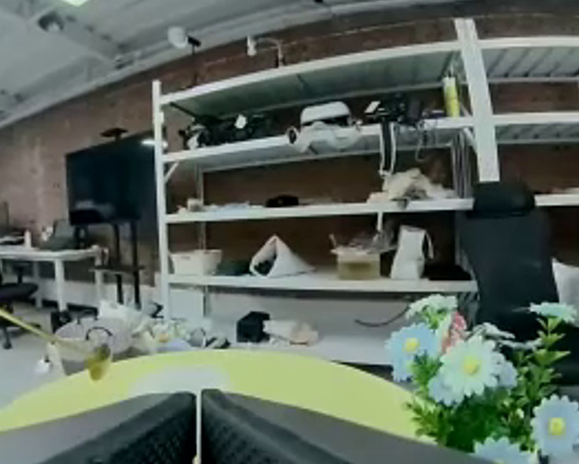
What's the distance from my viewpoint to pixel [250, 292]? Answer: It's about 2.90 m away.
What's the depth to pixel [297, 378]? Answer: Looks like 0.62 m.
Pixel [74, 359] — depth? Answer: Close to 1.53 m.
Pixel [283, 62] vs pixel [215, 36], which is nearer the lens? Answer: Should be pixel [283, 62].
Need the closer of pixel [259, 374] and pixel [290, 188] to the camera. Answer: Pixel [259, 374] is closer to the camera.
